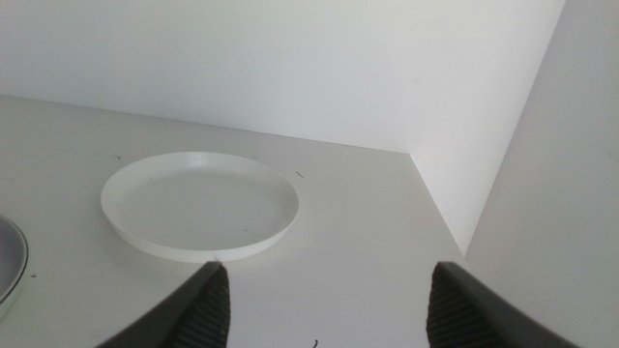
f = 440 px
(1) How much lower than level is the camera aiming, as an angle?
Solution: Approx. 26 degrees
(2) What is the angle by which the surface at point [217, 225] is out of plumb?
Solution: Approx. 89 degrees
